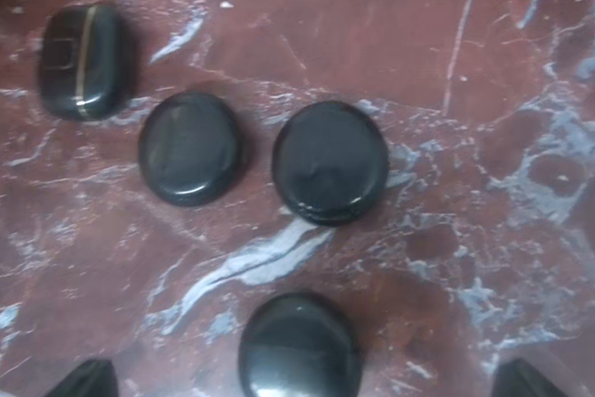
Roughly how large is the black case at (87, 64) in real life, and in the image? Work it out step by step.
Actual span ≈ 5.2 cm
Edges: (87, 5), (87, 120)
Span in pixels = 120 - 5 = 115 px
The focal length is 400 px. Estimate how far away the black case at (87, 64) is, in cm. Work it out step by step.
Distance = focal length · actual span / span in pixels = 400 · 5.2 / 115 = 18.1 cm
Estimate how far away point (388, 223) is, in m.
0.17
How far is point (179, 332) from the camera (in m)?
0.18
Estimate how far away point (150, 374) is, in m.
0.18
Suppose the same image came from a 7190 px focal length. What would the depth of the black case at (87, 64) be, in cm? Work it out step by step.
Distance = focal length · actual span / span in pixels = 7190 · 5.2 / 115 = 325.1 cm
